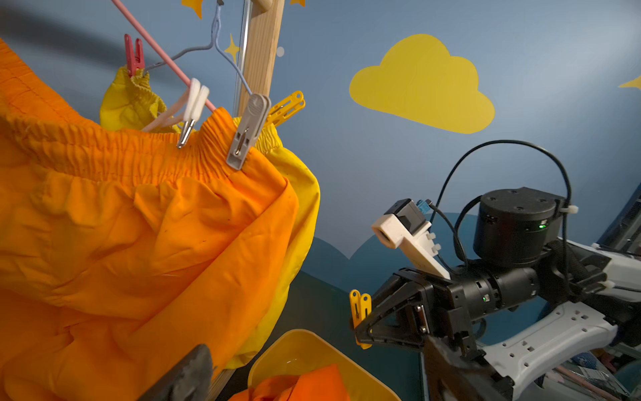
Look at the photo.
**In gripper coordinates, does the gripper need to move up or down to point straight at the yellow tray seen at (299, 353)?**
down

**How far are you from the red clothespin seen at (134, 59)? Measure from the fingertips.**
about 16.5 inches

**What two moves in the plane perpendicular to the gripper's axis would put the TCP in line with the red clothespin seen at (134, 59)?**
9.9 inches left / 5.2 inches up

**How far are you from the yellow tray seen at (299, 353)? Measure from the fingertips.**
about 15.9 inches

